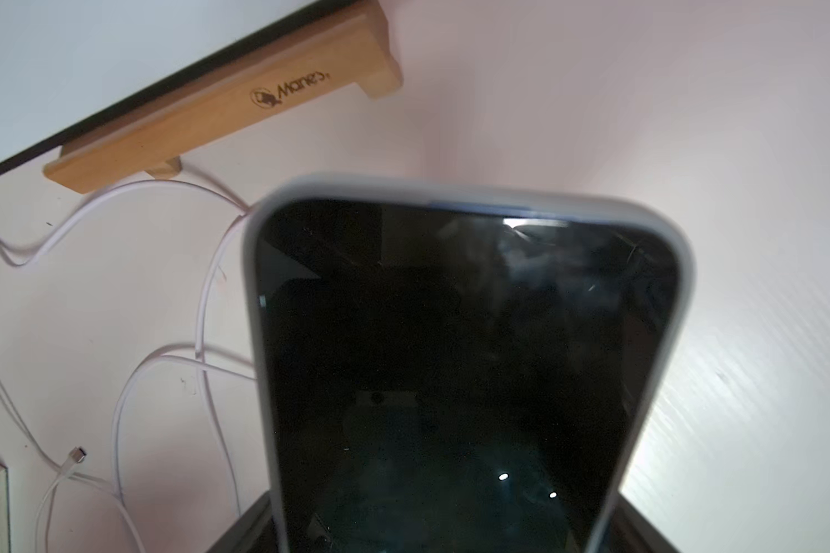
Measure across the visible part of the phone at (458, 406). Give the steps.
Physical span ≈ 7.6 cm
Edge pixels: (262, 406), (647, 406)
Apparent span = 647 − 262 = 385 px
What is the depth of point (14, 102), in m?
0.179
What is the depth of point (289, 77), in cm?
15.8
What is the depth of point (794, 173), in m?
0.160
